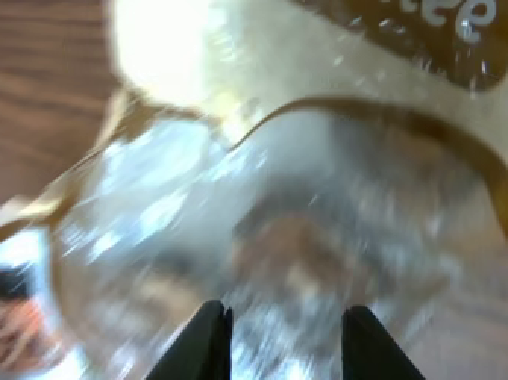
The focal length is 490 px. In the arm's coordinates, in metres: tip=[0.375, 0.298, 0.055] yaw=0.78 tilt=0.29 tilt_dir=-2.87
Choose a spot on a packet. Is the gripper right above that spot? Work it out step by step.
Packet: at (398, 38)
Spot straight below the gripper: (344, 223)
Offset right in the image ≈ 0.011 m
Offset up in the image ≈ 0.052 m
Image right, in the arm's axes = (cos(yaw), sin(yaw)) = (cos(0.78), sin(0.78)) = (0.711, 0.703)
Image up, in the arm's axes = (-sin(yaw), cos(yaw)) = (-0.703, 0.711)
Move = offset right × image right + offset up × image up = 0.011 × (0.711, 0.703) + 0.052 × (-0.703, 0.711) = (-0.029, 0.045) m
Target = tip + move = (0.375, 0.298) + (-0.029, 0.045) = (0.346, 0.343) m
Distance to move = √((-0.029)² + 0.045²) = 0.054 m
Lined up (within 0.02 m)? 0.054 ≥ 0.02, so no
